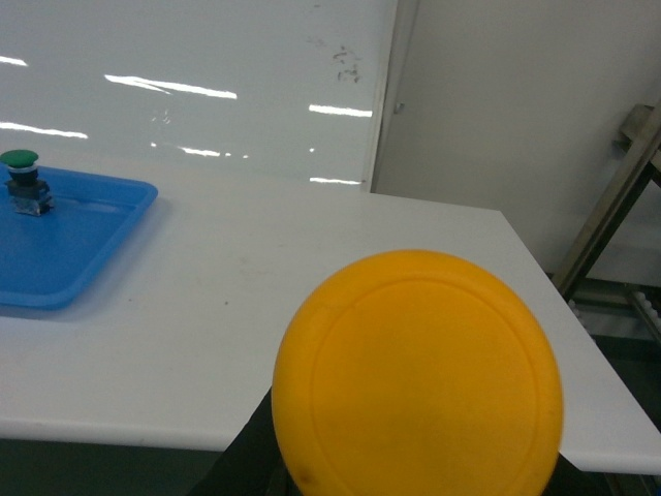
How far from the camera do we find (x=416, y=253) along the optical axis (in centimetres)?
6.8

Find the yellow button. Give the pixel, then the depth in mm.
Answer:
[419, 378], 65 mm

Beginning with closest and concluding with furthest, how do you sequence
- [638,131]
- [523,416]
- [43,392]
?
[523,416] < [43,392] < [638,131]

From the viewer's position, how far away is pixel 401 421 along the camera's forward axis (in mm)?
63

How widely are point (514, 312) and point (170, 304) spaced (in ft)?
1.474

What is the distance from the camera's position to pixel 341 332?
0.219 ft

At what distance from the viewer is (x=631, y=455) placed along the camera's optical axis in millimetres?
409

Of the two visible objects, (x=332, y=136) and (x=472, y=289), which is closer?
(x=472, y=289)

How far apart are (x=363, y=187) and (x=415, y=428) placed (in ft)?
2.413

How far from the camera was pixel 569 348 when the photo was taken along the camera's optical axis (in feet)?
1.716

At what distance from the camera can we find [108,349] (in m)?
0.398

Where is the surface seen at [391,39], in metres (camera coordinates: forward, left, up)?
(0.726, -0.090, 0.379)

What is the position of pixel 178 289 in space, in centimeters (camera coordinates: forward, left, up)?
(47.7, 18.6, -3.8)

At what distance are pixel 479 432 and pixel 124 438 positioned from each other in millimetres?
364

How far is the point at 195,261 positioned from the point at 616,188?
0.971 m

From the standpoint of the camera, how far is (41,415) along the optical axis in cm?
33.9

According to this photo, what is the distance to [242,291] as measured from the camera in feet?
1.623
